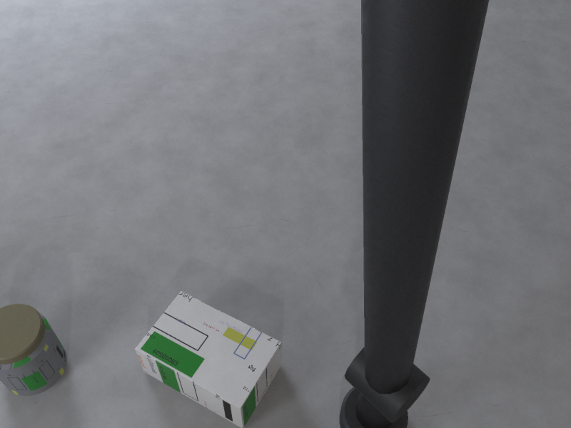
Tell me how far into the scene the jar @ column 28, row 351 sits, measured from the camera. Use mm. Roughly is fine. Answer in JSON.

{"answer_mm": 695}

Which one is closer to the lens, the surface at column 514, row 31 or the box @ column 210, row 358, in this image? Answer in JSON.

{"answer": "box @ column 210, row 358"}

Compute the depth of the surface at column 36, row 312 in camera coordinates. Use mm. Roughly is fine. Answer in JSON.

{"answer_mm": 724}

